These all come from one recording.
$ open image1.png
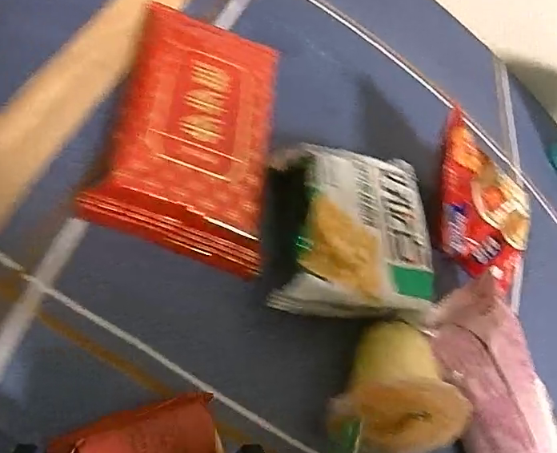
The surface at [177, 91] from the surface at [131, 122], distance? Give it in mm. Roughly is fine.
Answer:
Close to 25mm.
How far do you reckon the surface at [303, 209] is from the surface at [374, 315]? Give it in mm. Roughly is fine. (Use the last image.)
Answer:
The distance is about 43mm.
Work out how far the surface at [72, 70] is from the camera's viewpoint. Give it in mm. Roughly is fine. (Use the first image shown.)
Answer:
168mm.
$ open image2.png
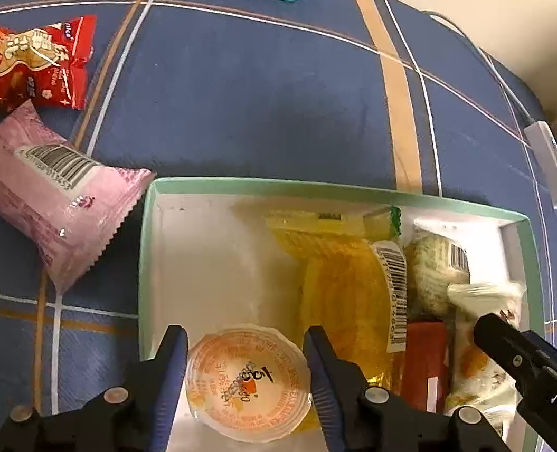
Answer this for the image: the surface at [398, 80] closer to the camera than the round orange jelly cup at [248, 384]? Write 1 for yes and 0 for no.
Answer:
0
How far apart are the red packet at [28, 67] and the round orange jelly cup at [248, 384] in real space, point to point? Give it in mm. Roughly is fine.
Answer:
They're about 192mm apart.
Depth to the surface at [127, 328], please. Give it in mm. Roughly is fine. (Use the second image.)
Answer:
Estimated at 133mm.
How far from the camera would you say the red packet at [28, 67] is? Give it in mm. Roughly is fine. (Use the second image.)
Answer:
The depth is 124mm.
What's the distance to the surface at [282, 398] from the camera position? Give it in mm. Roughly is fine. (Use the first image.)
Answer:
The camera is 154mm from the surface at [282, 398].
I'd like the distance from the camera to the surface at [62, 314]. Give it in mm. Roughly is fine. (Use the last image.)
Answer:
It's roughly 124mm from the lens.
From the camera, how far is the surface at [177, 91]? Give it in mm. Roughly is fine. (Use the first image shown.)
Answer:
It's roughly 175mm from the lens.
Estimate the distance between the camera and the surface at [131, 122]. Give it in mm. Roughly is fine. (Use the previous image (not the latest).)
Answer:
Roughly 159mm from the viewpoint.
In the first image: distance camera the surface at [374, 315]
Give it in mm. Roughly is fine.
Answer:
Looks like 168mm.
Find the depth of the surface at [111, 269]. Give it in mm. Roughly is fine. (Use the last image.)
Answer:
Estimated at 137mm.
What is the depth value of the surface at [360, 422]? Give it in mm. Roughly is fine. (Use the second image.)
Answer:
The surface at [360, 422] sits about 68mm away.
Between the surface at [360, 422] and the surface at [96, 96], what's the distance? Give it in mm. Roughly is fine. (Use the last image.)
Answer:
Around 202mm.
